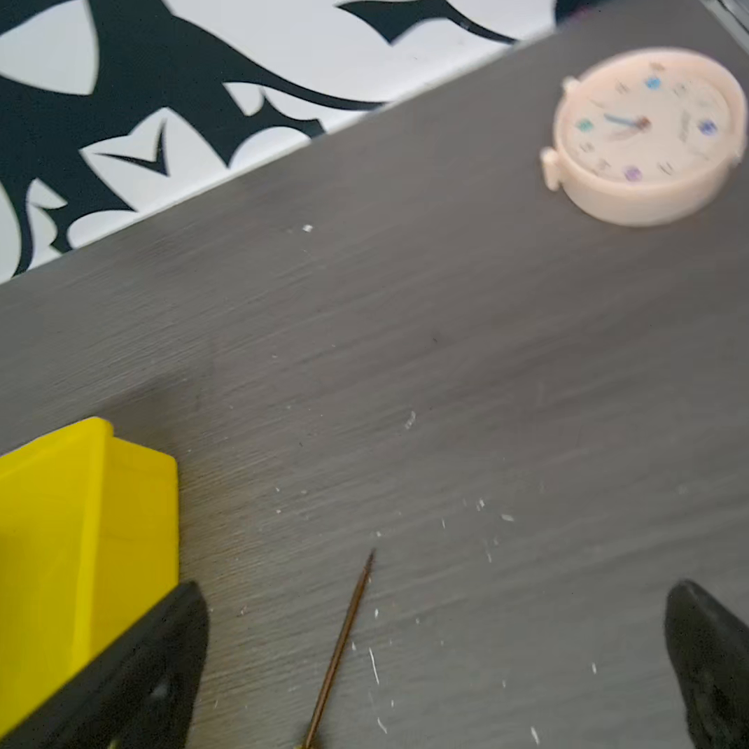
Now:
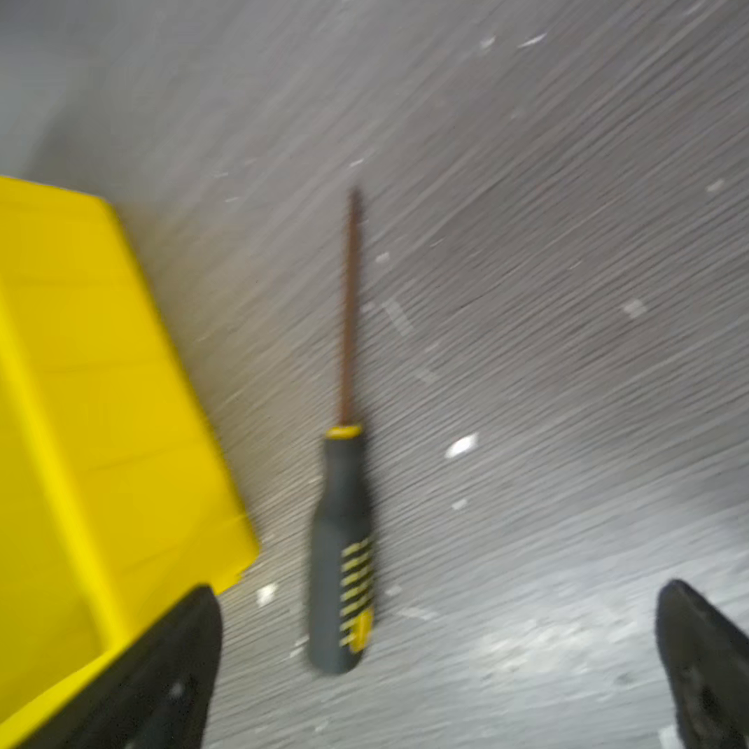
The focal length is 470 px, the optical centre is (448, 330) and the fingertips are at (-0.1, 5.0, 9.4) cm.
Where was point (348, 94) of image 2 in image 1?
[387, 485]
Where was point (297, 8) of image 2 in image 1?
[371, 412]
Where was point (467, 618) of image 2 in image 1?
out of view
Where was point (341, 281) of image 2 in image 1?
[341, 617]
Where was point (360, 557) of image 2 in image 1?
out of view
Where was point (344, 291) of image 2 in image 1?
[340, 626]
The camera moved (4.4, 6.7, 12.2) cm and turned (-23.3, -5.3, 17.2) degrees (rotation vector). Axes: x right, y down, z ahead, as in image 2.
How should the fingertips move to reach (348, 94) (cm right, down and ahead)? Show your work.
In image 1: (387, 485)
Lens distortion: small, but non-square pixels can throw off triangulation
Depth ≈ 20.5 cm
Right of the camera ≈ -4.3 cm
Down from the camera ≈ -9.6 cm
From the fingertips = (right, down, depth) - fingertips = (-4.3, -9.6, 20.5) - (-0.1, 5.0, 9.4) = (-4.2, -14.6, 11.1) cm
If I closed now, would that point be between the fingertips? no
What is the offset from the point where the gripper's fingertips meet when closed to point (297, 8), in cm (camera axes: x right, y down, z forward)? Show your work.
In image 1: (371, 412)
Lens distortion: small, but non-square pixels can throw off triangulation
Depth ≈ 21.5 cm
Right of the camera ≈ -6.9 cm
Down from the camera ≈ -13.8 cm
From the fingertips = (right, down, depth) - fingertips = (-6.9, -13.8, 21.5) - (-0.1, 5.0, 9.4) = (-6.8, -18.8, 12.1) cm
If I closed now, would that point be between the fingertips? no
